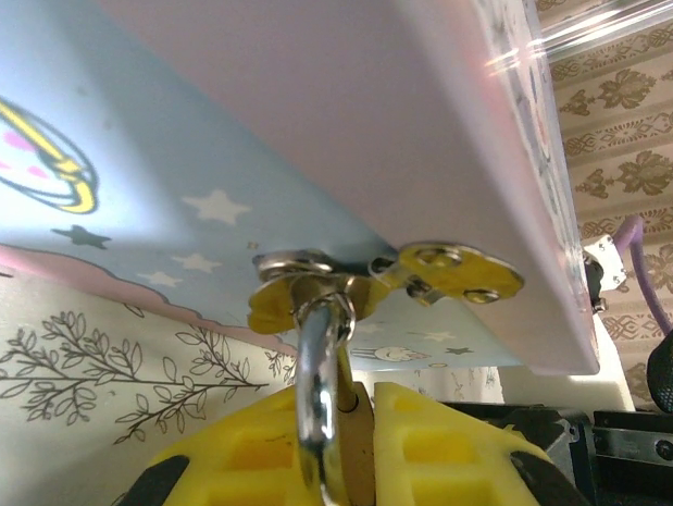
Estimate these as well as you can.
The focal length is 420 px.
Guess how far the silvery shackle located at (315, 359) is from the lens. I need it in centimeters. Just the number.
6.1
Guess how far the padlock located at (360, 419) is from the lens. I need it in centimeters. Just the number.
8.3
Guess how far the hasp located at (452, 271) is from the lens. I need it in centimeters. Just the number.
5.9
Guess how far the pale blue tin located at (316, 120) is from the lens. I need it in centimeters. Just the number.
3.8
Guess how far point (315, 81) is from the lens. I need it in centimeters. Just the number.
3.5
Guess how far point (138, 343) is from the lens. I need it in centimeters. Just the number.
8.3
